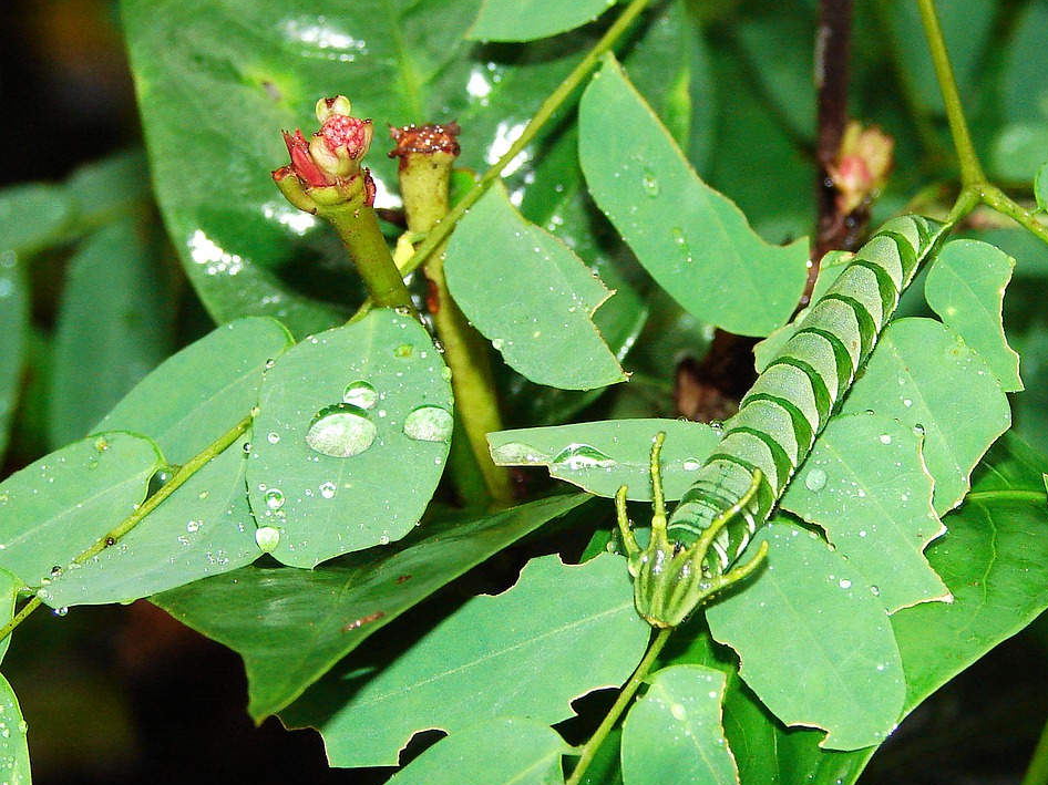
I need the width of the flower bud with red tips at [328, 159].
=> 0.009 m.
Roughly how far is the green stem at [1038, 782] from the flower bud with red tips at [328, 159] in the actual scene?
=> 0.094 m.
